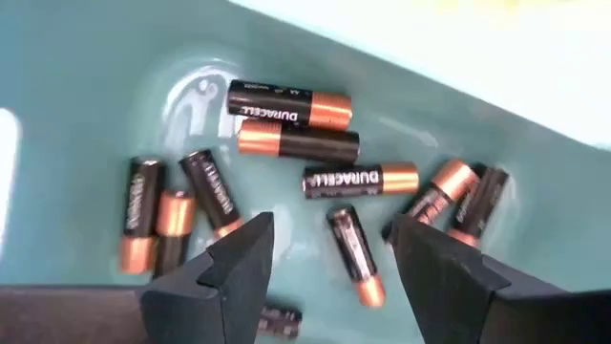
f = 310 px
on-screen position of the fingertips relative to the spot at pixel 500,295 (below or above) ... above
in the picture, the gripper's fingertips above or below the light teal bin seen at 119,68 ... below
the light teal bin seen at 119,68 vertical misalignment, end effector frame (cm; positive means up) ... 5
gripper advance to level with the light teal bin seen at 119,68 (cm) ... 1
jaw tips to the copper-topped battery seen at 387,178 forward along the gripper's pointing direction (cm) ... 2
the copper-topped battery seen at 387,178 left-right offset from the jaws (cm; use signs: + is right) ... 2
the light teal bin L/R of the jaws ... left
